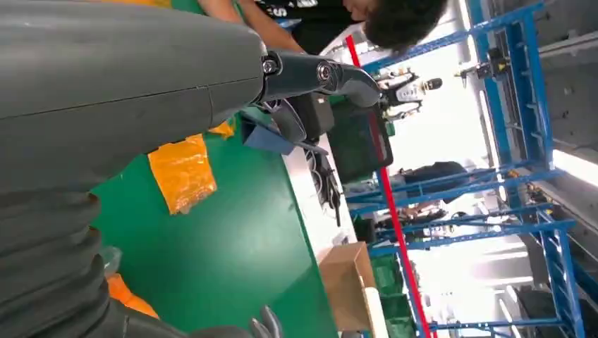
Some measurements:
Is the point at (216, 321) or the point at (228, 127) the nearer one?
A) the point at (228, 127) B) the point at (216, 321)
B)
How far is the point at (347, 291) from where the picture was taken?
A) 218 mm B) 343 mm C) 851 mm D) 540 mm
C)
